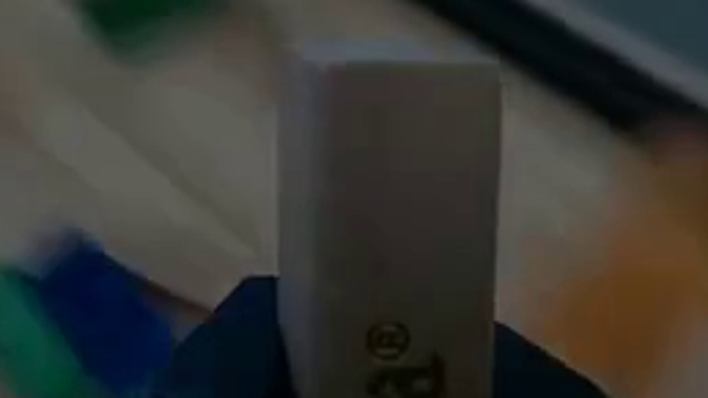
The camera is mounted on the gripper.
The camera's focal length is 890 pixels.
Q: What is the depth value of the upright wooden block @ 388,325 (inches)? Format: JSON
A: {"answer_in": 2.8}
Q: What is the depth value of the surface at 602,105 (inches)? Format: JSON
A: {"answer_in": 14.1}
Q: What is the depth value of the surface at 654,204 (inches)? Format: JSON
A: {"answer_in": 11.5}
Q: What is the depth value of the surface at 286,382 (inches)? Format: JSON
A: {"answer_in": 3.4}
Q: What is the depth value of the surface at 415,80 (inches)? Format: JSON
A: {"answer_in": 2.7}
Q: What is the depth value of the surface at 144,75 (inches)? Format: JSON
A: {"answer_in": 15.3}
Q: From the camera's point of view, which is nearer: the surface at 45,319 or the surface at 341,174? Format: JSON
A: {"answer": "surface at 341,174"}
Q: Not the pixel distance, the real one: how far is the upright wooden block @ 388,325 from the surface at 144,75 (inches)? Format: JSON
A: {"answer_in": 13.3}
